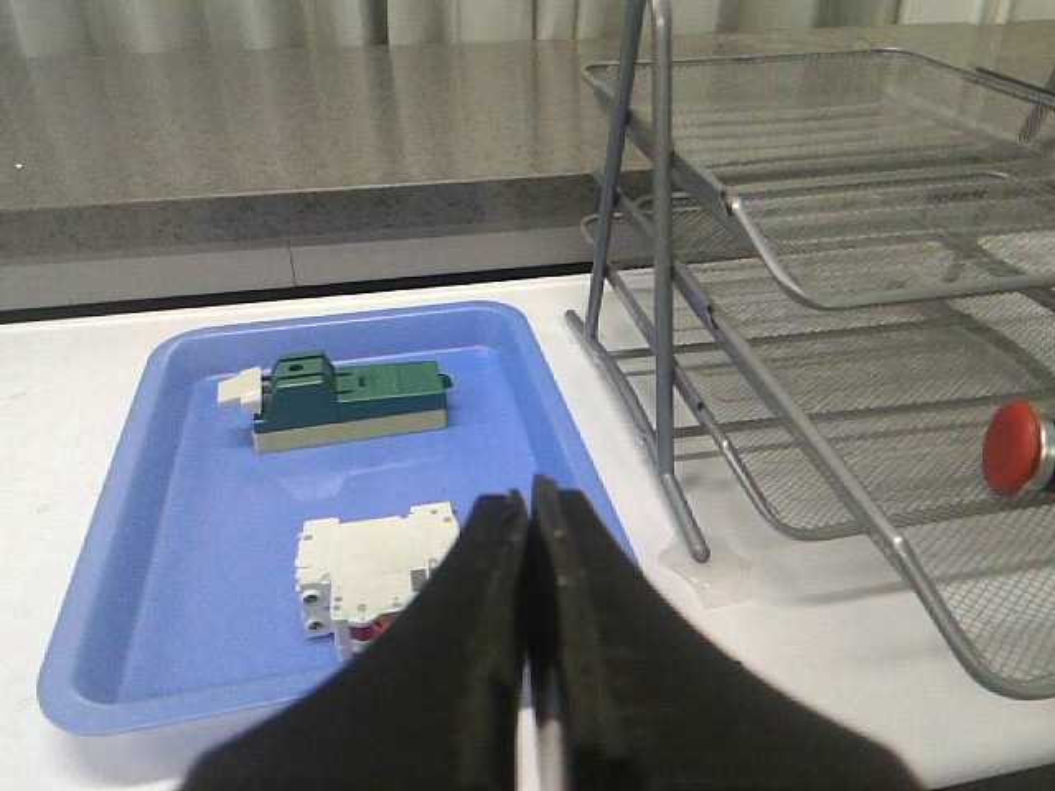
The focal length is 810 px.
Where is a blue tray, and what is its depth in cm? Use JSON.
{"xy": [177, 627], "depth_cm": 39.5}
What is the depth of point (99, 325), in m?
0.661
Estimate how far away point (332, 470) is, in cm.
49.9
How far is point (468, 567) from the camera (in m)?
0.093
